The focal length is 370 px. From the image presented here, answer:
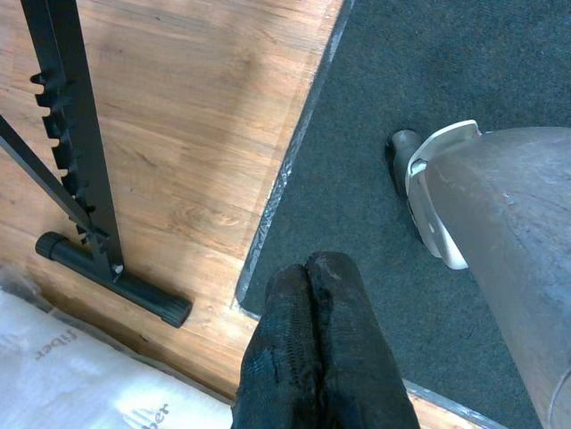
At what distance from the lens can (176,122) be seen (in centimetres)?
73.9

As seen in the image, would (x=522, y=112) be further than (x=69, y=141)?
Yes

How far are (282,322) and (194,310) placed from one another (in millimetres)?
737

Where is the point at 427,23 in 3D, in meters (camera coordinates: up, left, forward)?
(0.330, -0.242, 0.629)

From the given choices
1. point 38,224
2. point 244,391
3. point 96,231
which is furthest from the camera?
point 38,224

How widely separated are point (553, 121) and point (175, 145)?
0.692 meters

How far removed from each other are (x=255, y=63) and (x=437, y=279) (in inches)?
20.59

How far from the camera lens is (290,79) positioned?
69.5cm

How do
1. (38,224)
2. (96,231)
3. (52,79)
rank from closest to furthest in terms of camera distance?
(52,79)
(96,231)
(38,224)

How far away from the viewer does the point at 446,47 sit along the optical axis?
0.631 m

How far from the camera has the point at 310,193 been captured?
670 millimetres

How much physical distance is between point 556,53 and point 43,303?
1.093 meters

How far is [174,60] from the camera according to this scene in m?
0.721

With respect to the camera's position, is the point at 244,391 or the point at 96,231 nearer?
the point at 244,391

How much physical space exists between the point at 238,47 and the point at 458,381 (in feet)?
2.427

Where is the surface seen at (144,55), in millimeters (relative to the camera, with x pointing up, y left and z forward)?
(316, 289, 725)

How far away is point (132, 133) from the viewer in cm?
74.8

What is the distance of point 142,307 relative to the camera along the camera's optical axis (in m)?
0.781

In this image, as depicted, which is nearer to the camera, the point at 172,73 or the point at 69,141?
the point at 69,141

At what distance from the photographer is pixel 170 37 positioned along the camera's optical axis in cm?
71.0

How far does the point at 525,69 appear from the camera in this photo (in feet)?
2.023

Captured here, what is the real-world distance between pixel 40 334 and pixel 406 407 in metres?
0.815

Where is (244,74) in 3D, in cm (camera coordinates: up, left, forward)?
(26.9, 8.6, 70.3)
